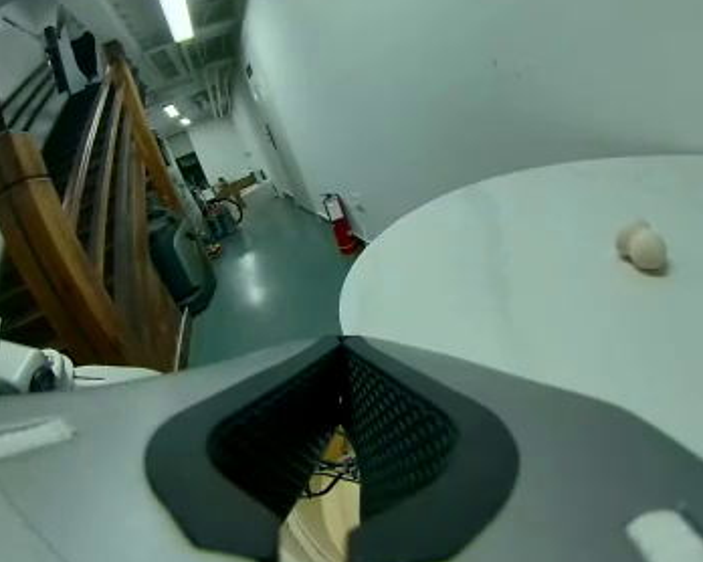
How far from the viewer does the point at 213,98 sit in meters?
3.495

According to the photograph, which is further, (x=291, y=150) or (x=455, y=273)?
(x=291, y=150)

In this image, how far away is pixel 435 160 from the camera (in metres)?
0.960

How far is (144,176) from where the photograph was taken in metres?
2.172

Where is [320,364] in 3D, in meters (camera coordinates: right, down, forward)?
(-0.010, 0.028, 0.103)

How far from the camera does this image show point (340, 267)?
213.4 centimetres

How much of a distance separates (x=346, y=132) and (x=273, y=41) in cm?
106.9

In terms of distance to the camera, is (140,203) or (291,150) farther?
(291,150)

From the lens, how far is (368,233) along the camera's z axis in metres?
1.962

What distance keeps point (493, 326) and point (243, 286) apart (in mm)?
2327

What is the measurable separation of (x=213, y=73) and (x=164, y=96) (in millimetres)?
772

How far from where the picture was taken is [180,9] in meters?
1.519

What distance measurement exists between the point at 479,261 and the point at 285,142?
2.898m

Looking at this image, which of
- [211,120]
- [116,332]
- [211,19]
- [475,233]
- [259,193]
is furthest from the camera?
[259,193]

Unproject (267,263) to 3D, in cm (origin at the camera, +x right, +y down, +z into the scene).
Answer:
(-71.7, -13.0, 258.9)

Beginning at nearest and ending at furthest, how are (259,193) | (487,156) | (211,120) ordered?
(487,156) < (211,120) < (259,193)

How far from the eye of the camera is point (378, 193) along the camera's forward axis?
4.922 feet

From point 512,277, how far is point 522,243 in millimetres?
71

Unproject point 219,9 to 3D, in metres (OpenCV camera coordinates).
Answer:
(-1.402, -2.687, 2.139)

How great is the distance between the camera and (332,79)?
1.263 m

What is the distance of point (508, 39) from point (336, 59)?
0.917 m

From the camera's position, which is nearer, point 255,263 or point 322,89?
point 322,89

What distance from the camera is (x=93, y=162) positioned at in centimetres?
128.9
